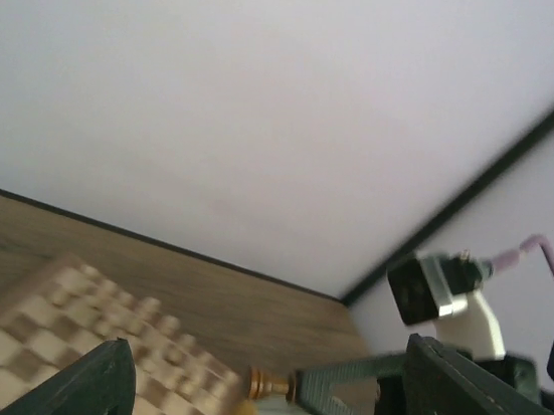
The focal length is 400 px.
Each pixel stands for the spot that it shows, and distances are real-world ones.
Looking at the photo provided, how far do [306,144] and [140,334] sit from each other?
15.53 inches

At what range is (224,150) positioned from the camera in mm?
631

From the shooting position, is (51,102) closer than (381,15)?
Yes

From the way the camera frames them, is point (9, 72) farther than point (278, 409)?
No

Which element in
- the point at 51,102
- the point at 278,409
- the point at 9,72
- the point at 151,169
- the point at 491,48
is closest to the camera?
the point at 9,72

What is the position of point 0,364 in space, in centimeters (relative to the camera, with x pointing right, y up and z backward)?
(-25.4, -14.4, -34.8)

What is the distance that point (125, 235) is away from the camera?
0.66 m

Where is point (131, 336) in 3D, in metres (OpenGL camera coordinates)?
(-0.176, -0.155, -0.465)

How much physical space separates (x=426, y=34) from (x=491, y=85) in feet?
0.65

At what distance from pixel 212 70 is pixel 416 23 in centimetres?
31.5

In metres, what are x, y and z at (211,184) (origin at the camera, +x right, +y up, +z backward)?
(-0.111, 0.039, -0.666)

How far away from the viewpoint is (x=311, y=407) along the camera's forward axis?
0.19 metres

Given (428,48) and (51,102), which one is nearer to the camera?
(51,102)

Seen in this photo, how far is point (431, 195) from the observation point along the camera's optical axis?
0.87 meters

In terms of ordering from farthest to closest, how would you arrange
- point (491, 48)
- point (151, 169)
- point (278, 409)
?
point (491, 48)
point (151, 169)
point (278, 409)

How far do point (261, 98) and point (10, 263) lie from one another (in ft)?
1.31

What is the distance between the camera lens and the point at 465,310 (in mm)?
232

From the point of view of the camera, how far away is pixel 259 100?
59.6 centimetres

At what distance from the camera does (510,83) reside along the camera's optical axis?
0.73 m

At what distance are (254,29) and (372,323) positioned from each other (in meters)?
0.72

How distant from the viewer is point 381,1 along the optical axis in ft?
1.83

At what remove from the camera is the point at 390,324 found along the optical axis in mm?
919
